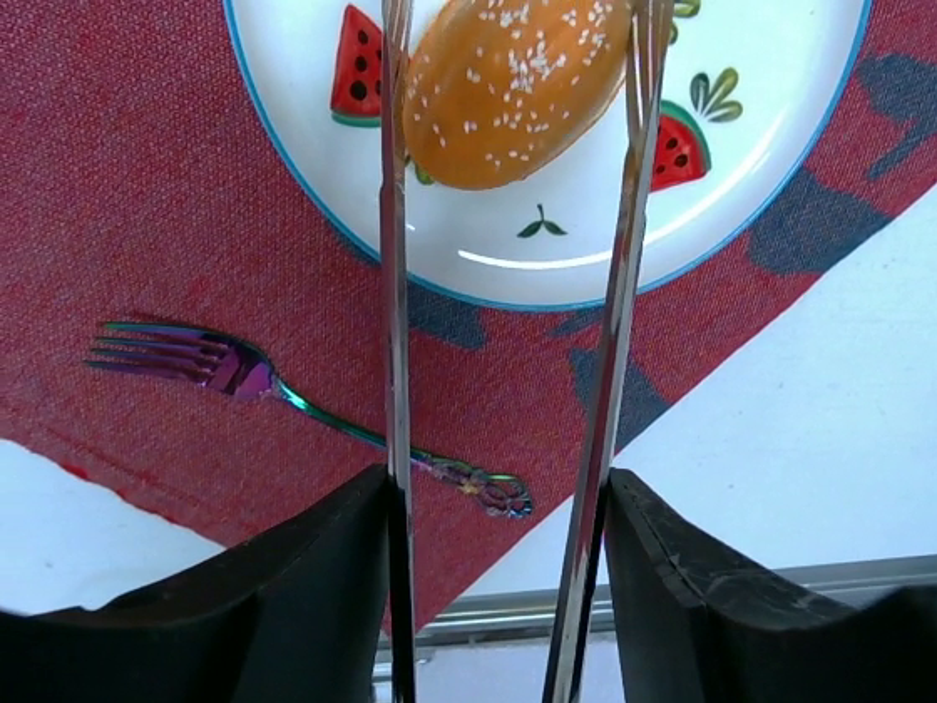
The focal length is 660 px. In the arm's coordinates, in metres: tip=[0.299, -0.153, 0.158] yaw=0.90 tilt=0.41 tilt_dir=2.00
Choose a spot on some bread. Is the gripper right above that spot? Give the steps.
Bread: at (511, 86)
Where the gripper would land: (450, 292)
Gap right in the picture ≈ 0.019 m
Gap up in the picture ≈ 0.076 m
Picture right, in the arm's axes = (cos(yaw), sin(yaw)) = (cos(0.90), sin(0.90)) = (0.622, 0.783)
Picture up, in the arm's axes = (-sin(yaw), cos(yaw)) = (-0.783, 0.622)
Move = gap right × picture right + gap up × picture up = 0.019 × (0.622, 0.783) + 0.076 × (-0.783, 0.622) = (-0.048, 0.062) m
New position = tip + move = (0.299, -0.153) + (-0.048, 0.062) = (0.251, -0.091) m
Distance to move = √((-0.048)² + 0.062²) = 0.078 m
Lined up (within 0.02 m)? 0.078 ≥ 0.02, so no
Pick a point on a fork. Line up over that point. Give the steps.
Fork: at (253, 377)
Where the gripper would land: (450, 292)
Gap right in the picture ≈ -0.083 m
Gap up in the picture ≈ -0.035 m
Picture right, in the arm's axes = (cos(yaw), sin(yaw)) = (cos(0.90), sin(0.90)) = (0.622, 0.783)
Picture up, in the arm's axes = (-sin(yaw), cos(yaw)) = (-0.783, 0.622)
Move = gap right × picture right + gap up × picture up = -0.083 × (0.622, 0.783) + (-0.035) × (-0.783, 0.622) = (-0.024, -0.087) m
New position = tip + move = (0.299, -0.153) + (-0.024, -0.087) = (0.275, -0.240) m
Distance to move = √((-0.024)² + (-0.087)²) = 0.090 m
Already lined up (within 0.02 m)? 0.090 ≥ 0.02, so no
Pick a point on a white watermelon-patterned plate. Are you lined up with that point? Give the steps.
White watermelon-patterned plate: at (753, 151)
Where the gripper would land: (450, 292)
Gap right in the picture ≈ 0.118 m
Gap up in the picture ≈ 0.049 m
Picture right, in the arm's axes = (cos(yaw), sin(yaw)) = (cos(0.90), sin(0.90)) = (0.622, 0.783)
Picture up, in the arm's axes = (-sin(yaw), cos(yaw)) = (-0.783, 0.622)
Move = gap right × picture right + gap up × picture up = 0.118 × (0.622, 0.783) + 0.049 × (-0.783, 0.622) = (0.035, 0.123) m
New position = tip + move = (0.299, -0.153) + (0.035, 0.123) = (0.334, -0.030) m
Distance to move = √(0.035² + 0.123²) = 0.128 m
Lined up (within 0.02 m)? 0.128 ≥ 0.02, so no
